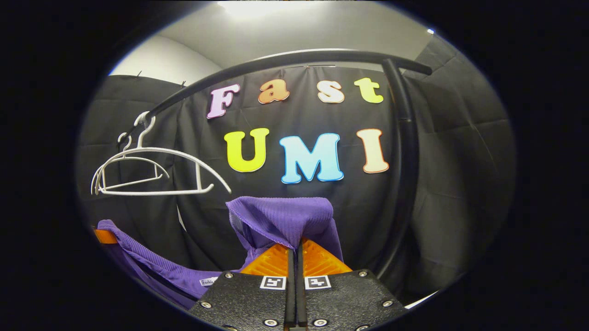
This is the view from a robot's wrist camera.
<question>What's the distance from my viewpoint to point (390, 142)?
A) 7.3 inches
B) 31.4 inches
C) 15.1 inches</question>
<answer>B) 31.4 inches</answer>
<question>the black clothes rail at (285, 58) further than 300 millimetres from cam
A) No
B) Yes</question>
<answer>A) No</answer>
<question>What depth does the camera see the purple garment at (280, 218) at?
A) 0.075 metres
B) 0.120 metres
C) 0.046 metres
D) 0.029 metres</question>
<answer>B) 0.120 metres</answer>
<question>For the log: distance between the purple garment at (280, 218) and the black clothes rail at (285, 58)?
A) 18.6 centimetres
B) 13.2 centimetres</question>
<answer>A) 18.6 centimetres</answer>
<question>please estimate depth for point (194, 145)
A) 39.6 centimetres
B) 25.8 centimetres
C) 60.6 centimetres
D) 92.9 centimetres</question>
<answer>D) 92.9 centimetres</answer>
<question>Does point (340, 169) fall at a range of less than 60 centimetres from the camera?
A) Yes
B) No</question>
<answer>B) No</answer>
